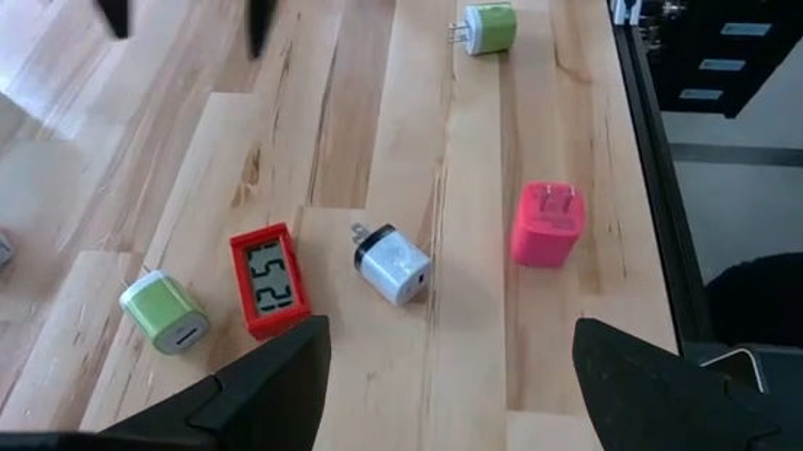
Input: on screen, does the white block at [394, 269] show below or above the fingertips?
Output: above
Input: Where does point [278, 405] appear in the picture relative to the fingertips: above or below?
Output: below
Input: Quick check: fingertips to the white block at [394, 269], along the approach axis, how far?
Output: 5.5 inches
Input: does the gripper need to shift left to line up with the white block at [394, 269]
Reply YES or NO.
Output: YES
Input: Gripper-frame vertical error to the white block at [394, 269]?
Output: down by 1.3 inches
